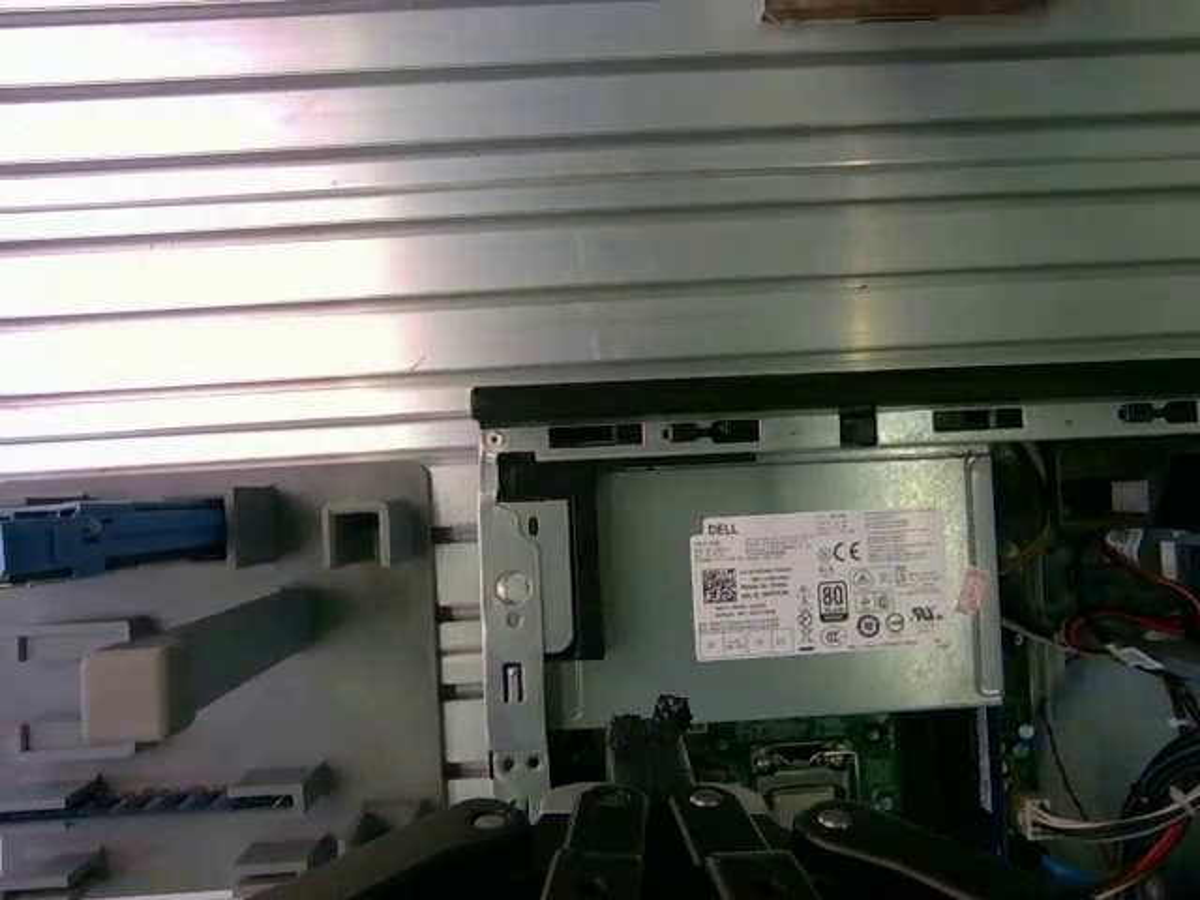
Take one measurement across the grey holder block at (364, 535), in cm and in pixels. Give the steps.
Actual size ≈ 4.7 cm
Edge pixels: (323, 535), (419, 535)
Apparent size = 419 - 323 = 96 px
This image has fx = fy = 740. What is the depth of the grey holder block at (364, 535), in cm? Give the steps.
Depth = focal length * actual size / apparent size = 740 * 4.7 / 96 = 36.2 cm
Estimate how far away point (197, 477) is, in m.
0.369
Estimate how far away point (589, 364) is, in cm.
38.1
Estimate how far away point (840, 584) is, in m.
0.221
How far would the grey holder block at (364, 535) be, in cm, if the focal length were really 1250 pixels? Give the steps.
Depth = focal length * actual size / apparent size = 1250 * 4.7 / 96 = 61.2 cm
